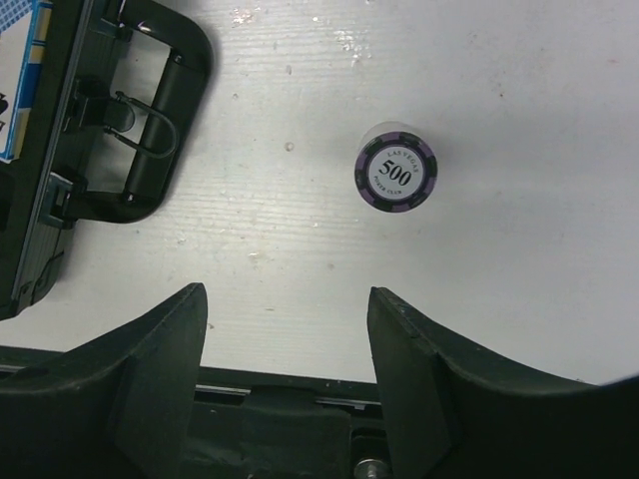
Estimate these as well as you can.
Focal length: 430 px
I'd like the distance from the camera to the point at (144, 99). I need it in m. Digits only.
0.277
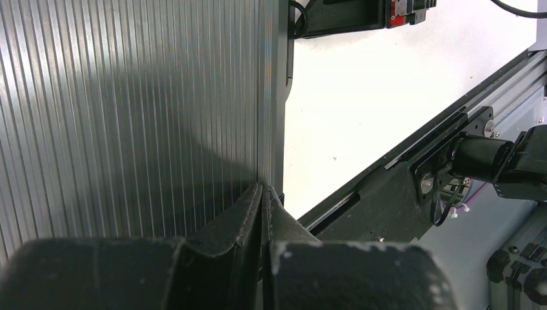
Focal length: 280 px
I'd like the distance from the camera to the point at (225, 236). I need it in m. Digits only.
0.079
